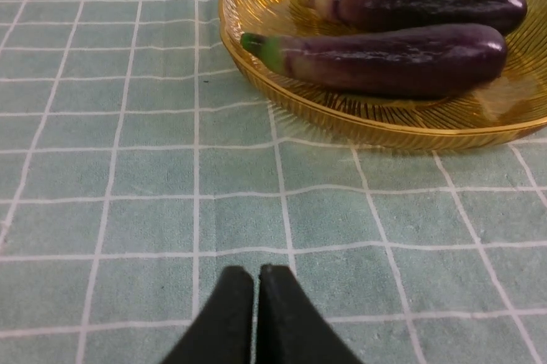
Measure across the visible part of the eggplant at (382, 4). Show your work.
Physical span ≈ 16.4 cm
Edges: (298, 3), (527, 8)
Span in the image = √((527 - 298)² + (8 - 3)²) = 229 px
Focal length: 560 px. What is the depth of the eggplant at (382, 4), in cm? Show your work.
Depth = focal length × physical span / span in the image = 560 × 16.4 / 229 = 40.1 cm
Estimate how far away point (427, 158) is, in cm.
32.7
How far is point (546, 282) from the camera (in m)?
0.263
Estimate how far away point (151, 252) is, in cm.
27.1
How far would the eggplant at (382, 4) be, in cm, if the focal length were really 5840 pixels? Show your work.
Depth = focal length × physical span / span in the image = 5840 × 16.4 / 229 = 418.2 cm
